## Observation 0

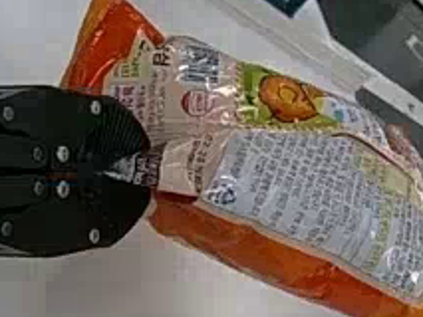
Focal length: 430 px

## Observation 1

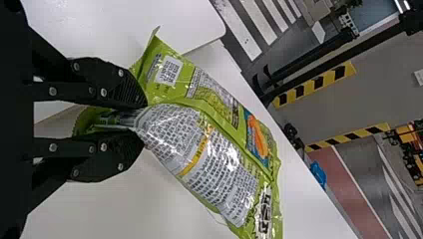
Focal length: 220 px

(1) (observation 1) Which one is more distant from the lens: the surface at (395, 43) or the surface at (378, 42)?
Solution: Out of the surface at (395, 43) and the surface at (378, 42), the one further from the camera is the surface at (395, 43).
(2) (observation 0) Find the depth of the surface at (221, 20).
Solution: The surface at (221, 20) has a depth from the camera of 60.1 cm.
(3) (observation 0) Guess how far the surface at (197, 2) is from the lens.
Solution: From the lens, the surface at (197, 2) is about 59.4 cm away.
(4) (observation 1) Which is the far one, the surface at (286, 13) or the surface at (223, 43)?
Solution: Of the surface at (286, 13) and the surface at (223, 43), the more distant from the viewpoint is the surface at (286, 13).
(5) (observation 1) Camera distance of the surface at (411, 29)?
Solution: The camera is separated from the surface at (411, 29) by 97.7 cm.
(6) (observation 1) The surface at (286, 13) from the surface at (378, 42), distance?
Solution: As the crow flies, the surface at (286, 13) to the surface at (378, 42) is 370.9 cm.
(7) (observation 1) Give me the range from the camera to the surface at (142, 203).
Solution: The z-distance from the camera to the surface at (142, 203) is 28.8 cm.
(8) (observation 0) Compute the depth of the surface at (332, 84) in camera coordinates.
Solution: Seen from the camera, the surface at (332, 84) lies at a depth of 70.3 cm.
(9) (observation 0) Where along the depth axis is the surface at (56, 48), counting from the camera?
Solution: The camera sees the surface at (56, 48) at a depth of 38.5 cm.
